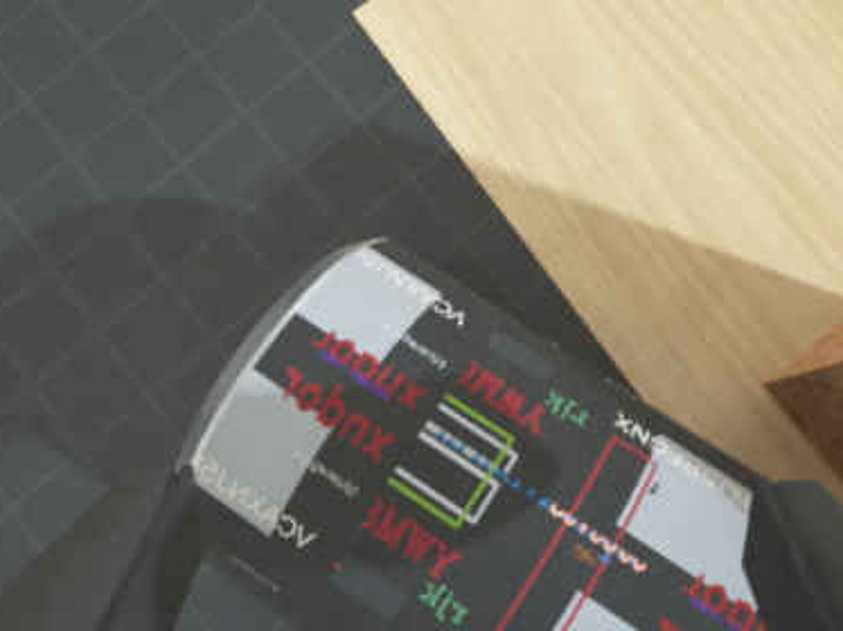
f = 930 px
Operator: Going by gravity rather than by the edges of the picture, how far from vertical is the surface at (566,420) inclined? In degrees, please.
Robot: 49 degrees
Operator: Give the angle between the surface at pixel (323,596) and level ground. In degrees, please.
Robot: 44 degrees
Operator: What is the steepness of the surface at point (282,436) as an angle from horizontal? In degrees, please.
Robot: 8 degrees
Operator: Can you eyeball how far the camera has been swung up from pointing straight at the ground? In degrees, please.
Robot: 11 degrees
